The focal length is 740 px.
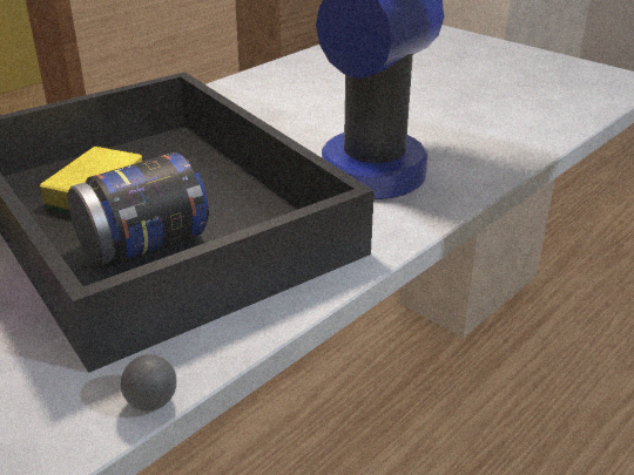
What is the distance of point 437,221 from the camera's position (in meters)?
0.81

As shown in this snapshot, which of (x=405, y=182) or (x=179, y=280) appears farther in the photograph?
(x=405, y=182)

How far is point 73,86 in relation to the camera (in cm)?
252.8

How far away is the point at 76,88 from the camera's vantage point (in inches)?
100.07

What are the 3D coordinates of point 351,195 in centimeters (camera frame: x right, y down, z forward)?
(3.3, -4.0, 70.6)

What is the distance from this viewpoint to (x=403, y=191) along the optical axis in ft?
2.78

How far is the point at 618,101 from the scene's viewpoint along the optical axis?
108.9 centimetres

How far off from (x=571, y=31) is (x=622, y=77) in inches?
24.86

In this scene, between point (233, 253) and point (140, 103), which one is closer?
point (233, 253)

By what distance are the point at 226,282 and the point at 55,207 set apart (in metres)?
0.28

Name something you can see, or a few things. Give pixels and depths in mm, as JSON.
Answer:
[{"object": "jar", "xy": [139, 209], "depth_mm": 693}, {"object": "ball", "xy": [148, 382], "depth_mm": 549}]

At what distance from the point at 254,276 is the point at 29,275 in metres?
0.22

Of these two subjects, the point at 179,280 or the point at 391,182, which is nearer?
the point at 179,280

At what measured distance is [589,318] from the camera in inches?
80.40

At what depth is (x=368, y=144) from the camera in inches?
33.00

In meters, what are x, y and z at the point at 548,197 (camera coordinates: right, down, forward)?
(0.633, -0.109, 2.035)

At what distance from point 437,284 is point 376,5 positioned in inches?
51.10

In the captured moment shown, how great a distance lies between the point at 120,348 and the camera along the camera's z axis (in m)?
0.62
